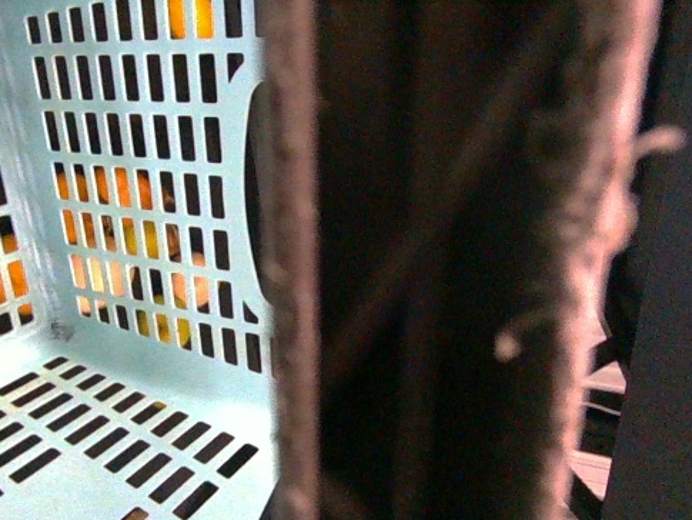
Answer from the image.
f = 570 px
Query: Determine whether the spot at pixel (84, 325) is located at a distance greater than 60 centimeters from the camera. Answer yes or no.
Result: no
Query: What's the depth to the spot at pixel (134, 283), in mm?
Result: Approximately 304 millimeters.
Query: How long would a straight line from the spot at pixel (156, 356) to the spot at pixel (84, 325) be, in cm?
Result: Roughly 6.1 centimeters in a straight line.
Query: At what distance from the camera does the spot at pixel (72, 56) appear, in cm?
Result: 26.6 centimeters, roughly.
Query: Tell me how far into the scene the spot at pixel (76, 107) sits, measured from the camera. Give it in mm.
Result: Around 274 millimeters.
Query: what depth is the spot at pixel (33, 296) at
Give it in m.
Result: The spot at pixel (33, 296) sits about 0.316 meters away.
